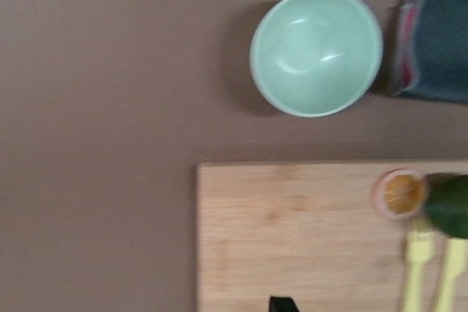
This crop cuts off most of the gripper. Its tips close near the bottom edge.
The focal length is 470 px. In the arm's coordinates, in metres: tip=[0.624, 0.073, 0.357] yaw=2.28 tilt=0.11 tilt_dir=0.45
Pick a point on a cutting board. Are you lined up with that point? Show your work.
Cutting board: pixel (296, 231)
Where the gripper would land: (161, 116)
Error right in the image ≈ 0.153 m
Error up in the image ≈ -0.131 m
Image right, in the arm's axes = (cos(yaw), sin(yaw)) = (cos(2.28), sin(2.28)) = (-0.651, 0.759)
Image up, in the arm's axes = (-sin(yaw), cos(yaw)) = (-0.759, -0.651)
Move = error right × image right + error up × image up = 0.153 × (-0.651, 0.759) + (-0.131) × (-0.759, -0.651) = (0.000, 0.201) m
Target = tip + move = (0.624, 0.073) + (0.000, 0.201) = (0.624, 0.274) m
Distance to move = √(0.000² + 0.201²) = 0.201 m
Lined up (within 0.02 m)? 0.201 ≥ 0.02, so no
